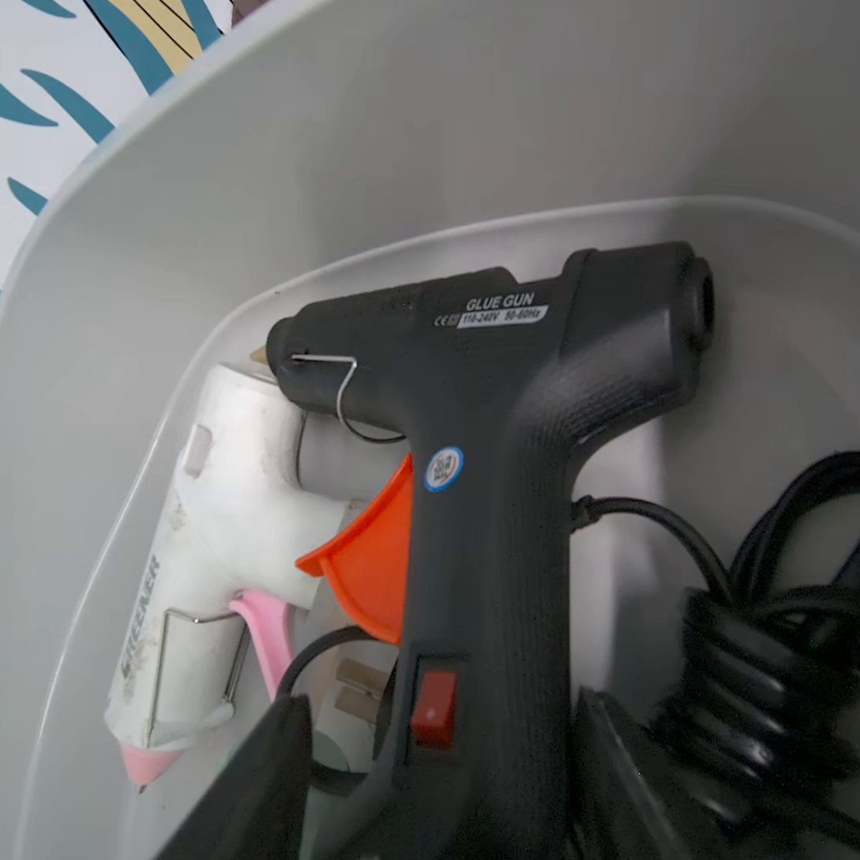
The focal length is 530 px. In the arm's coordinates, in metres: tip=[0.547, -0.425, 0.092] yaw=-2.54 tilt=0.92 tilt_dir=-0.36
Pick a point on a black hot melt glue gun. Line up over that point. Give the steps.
Black hot melt glue gun: pixel (503, 436)
Going straight down, the gripper lands at: (440, 714)
Error right in the image ~ 0.008 m
Error up in the image ~ 0.048 m
Image right, in the arm's axes = (cos(yaw), sin(yaw)) = (cos(-2.54), sin(-2.54)) = (-0.824, -0.566)
Image up, in the arm's axes = (-sin(yaw), cos(yaw)) = (0.566, -0.824)
Move = error right * image right + error up * image up = 0.008 * (-0.824, -0.566) + 0.048 * (0.566, -0.824) = (0.021, -0.044) m
New position = tip + move = (0.547, -0.425) + (0.021, -0.044) = (0.568, -0.469) m
Length of the move = sqrt(0.021**2 + (-0.044)**2) = 0.049 m
Lined up before moving (within 0.02 m)? 0.049 >= 0.02, so no
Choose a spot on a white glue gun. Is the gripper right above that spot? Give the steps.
White glue gun: pixel (225, 535)
Going straight down, the gripper lands at: (440, 714)
Error right in the image ~ -0.113 m
Error up in the image ~ 0.033 m
Image right, in the arm's axes = (cos(yaw), sin(yaw)) = (cos(-2.54), sin(-2.54)) = (-0.824, -0.566)
Image up, in the arm's axes = (-sin(yaw), cos(yaw)) = (0.566, -0.824)
Move = error right * image right + error up * image up = -0.113 * (-0.824, -0.566) + 0.033 * (0.566, -0.824) = (0.112, 0.037) m
New position = tip + move = (0.547, -0.425) + (0.112, 0.037) = (0.659, -0.388) m
Length of the move = sqrt(0.112**2 + 0.037**2) = 0.118 m
Lined up (within 0.02 m)? 0.118 >= 0.02, so no
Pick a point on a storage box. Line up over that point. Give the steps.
Storage box: pixel (586, 108)
Going straight down, the gripper lands at: (440, 714)
Error right in the image ~ 0.030 m
Error up in the image ~ 0.114 m
Image right, in the arm's axes = (cos(yaw), sin(yaw)) = (cos(-2.54), sin(-2.54)) = (-0.824, -0.566)
Image up, in the arm's axes = (-sin(yaw), cos(yaw)) = (0.566, -0.824)
Move = error right * image right + error up * image up = 0.030 * (-0.824, -0.566) + 0.114 * (0.566, -0.824) = (0.040, -0.111) m
New position = tip + move = (0.547, -0.425) + (0.040, -0.111) = (0.587, -0.536) m
Length of the move = sqrt(0.040**2 + (-0.111)**2) = 0.118 m
Lined up before moving (within 0.02 m)? 0.118 >= 0.02, so no
